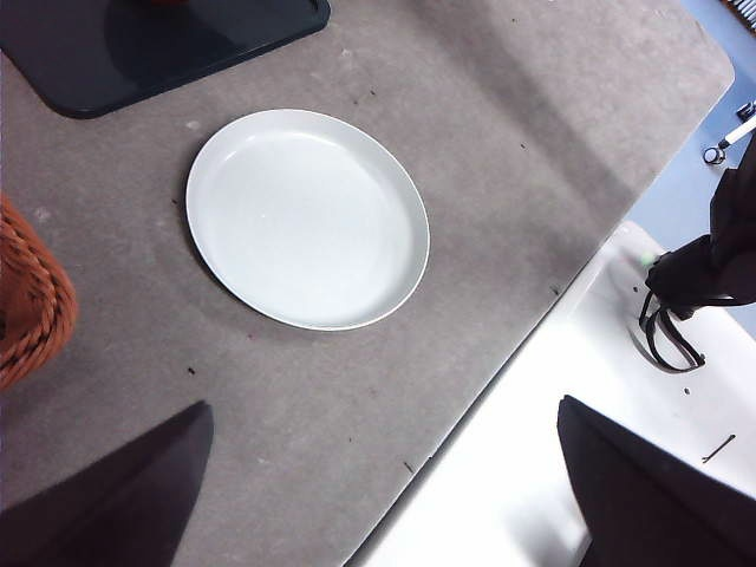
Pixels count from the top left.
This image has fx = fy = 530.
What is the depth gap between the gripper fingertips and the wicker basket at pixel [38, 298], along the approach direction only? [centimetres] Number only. 14.3
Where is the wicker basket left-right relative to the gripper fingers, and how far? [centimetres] left 17.4
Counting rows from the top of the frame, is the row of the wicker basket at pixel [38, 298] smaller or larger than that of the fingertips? smaller
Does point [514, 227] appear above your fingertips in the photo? yes
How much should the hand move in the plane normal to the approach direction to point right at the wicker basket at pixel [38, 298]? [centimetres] left 17.4, then down 2.9
